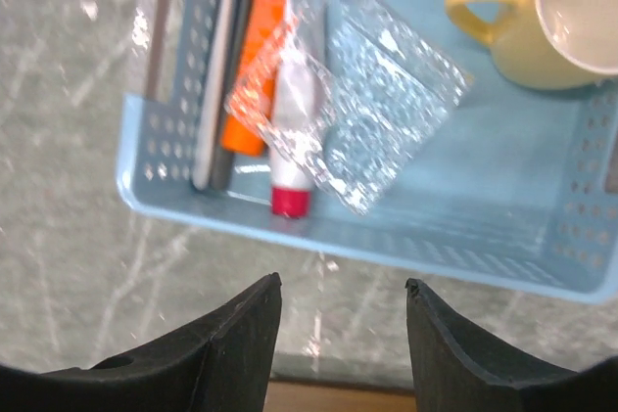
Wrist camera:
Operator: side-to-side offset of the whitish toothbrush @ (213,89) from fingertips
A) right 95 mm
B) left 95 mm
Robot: B
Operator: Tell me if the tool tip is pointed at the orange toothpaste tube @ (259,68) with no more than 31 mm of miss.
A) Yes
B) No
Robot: B
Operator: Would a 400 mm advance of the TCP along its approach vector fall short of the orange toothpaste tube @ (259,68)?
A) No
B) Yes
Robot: A
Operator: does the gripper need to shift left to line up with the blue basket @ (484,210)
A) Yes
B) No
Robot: B
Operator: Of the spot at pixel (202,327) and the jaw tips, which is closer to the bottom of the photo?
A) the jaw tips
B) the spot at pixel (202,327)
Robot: B
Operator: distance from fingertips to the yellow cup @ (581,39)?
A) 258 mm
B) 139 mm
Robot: A
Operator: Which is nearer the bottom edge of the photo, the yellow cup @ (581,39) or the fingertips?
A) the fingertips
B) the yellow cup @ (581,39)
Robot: A
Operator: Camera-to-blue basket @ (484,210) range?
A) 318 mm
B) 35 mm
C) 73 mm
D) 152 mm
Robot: A
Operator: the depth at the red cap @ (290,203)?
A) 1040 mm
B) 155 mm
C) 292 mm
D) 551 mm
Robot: C
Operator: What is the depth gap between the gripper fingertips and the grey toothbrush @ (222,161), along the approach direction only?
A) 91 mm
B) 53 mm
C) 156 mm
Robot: C
